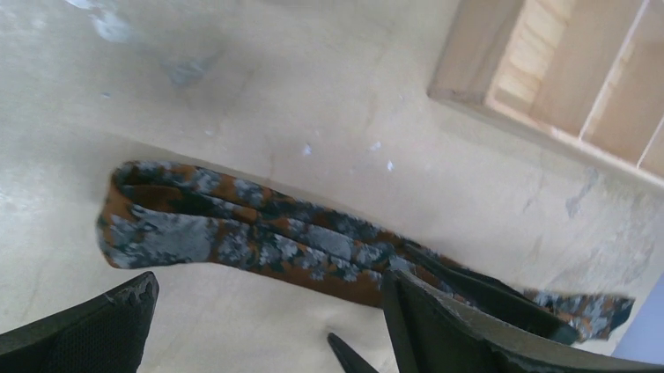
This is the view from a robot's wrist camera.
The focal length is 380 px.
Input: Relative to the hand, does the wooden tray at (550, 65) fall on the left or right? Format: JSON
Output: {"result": "right"}
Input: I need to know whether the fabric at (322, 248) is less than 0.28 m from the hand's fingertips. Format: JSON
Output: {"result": true}
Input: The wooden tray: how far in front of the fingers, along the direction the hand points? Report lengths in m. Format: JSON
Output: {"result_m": 0.213}
